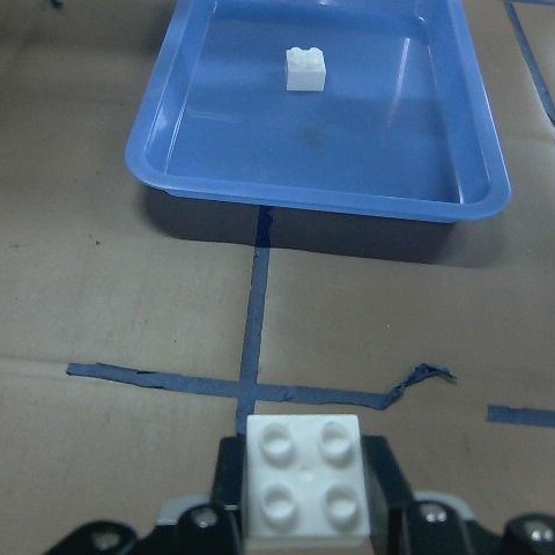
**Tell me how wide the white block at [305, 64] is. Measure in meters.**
0.033 meters, roughly.

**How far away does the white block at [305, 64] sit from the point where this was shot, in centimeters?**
45.4 centimeters from the camera.

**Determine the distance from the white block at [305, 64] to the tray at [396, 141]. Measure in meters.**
0.103 meters or so.

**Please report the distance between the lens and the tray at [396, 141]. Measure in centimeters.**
The depth is 43.3 centimeters.

